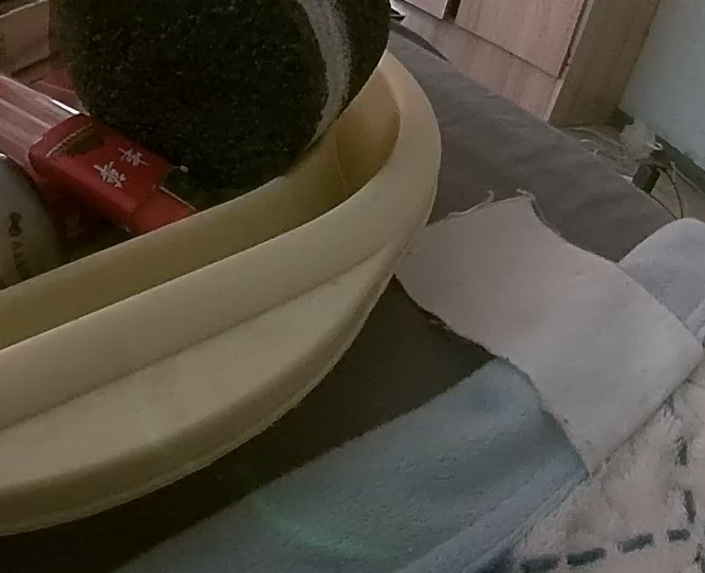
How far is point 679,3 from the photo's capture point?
62.64 inches

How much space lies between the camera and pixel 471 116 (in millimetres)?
262

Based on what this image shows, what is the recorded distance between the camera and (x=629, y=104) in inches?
71.19

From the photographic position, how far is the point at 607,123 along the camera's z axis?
1964 mm

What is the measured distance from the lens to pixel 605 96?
187.4 centimetres

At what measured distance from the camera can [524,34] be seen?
1768 millimetres

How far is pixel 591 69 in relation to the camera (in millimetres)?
1764

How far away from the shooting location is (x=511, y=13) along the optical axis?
177.0cm
